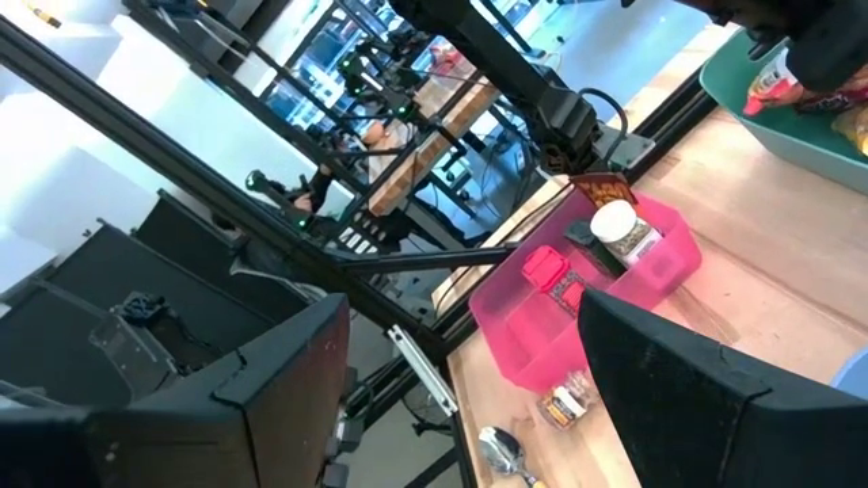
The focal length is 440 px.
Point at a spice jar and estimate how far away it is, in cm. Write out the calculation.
Position in the image: (621, 231)
Edge pixels: (600, 207), (645, 252)
Size in pixels = √((645 - 600)² + (252 - 207)²) = 64 px
Physical size ≈ 6.3 cm
Distance from the camera = focal length × physical size / size in pixels = 440 × 6.3 / 64 = 43.3 cm
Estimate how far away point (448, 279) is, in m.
0.86
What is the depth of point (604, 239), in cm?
44.6
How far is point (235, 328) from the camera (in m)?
3.10
